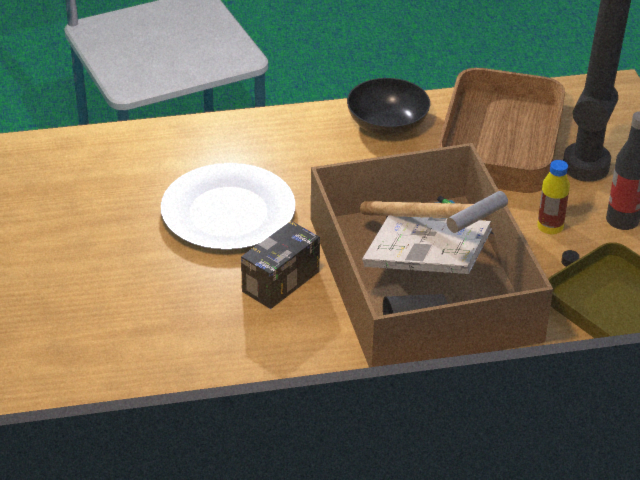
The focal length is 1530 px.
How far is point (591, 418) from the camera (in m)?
2.359
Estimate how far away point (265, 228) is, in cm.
272.9
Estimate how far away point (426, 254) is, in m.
2.513
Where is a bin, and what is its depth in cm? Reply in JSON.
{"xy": [507, 124], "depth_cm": 298.6}
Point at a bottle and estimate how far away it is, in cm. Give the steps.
Location: (554, 199)
Edges: (541, 195), (567, 198)
Size in the image = √((567 − 541)² + (198 − 195)²) = 26 px
Actual size ≈ 4.7 cm
Depth = focal length × actual size ÷ size in the image = 1530 × 4.7 ÷ 26 = 276.6 cm
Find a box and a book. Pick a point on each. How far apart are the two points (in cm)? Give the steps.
Box: at (280, 264), depth ≈ 254.8 cm
Book: at (426, 245), depth ≈ 253.4 cm
Offset across the image ≈ 24.5 cm
Depth offset = 254.8 − 253.4 = 1.4 cm
Total distance = √(offset across the image² + depth offset²) = √(24.5² + 1.4²) = 24.5 cm
